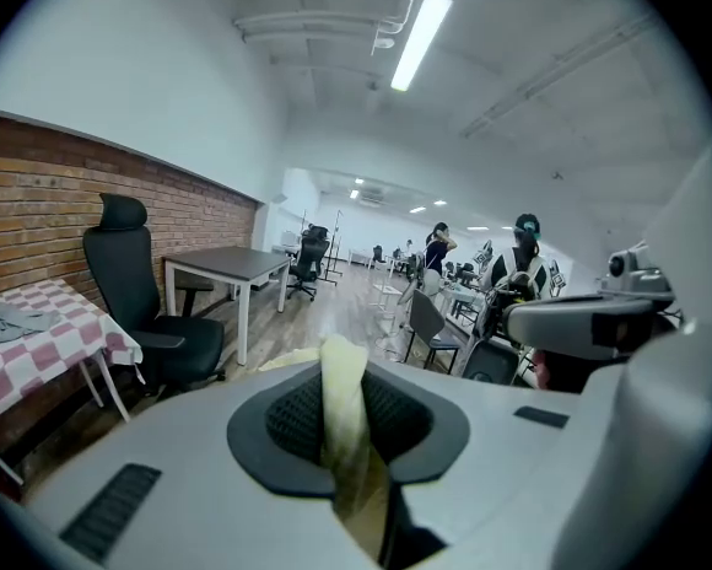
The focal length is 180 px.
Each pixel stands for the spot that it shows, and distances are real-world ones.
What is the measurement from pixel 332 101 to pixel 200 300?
3363 millimetres

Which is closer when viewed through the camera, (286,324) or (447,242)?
(286,324)

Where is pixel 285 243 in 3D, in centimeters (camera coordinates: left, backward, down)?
(129.1, -318.0, -75.2)

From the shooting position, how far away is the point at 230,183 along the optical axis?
1426 millimetres

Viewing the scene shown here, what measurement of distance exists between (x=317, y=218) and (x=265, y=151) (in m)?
3.378

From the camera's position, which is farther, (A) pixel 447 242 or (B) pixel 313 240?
(B) pixel 313 240

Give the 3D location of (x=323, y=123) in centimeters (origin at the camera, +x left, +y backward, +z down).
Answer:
(45.8, -221.5, -247.2)

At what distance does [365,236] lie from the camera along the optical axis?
538.1 cm

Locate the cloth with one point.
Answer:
(348,415)

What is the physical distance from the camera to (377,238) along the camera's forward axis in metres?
5.438

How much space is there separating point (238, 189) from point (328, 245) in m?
1.534

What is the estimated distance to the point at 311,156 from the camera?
2360 millimetres

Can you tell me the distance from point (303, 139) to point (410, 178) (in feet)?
5.791

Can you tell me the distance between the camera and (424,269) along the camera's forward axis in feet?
7.877

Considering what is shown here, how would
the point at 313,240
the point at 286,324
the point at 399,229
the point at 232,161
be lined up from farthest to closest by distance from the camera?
the point at 399,229 > the point at 313,240 > the point at 286,324 > the point at 232,161

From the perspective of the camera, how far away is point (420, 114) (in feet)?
7.275

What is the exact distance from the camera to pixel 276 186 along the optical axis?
2.375m

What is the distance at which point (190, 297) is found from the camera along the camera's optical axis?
2.930 ft
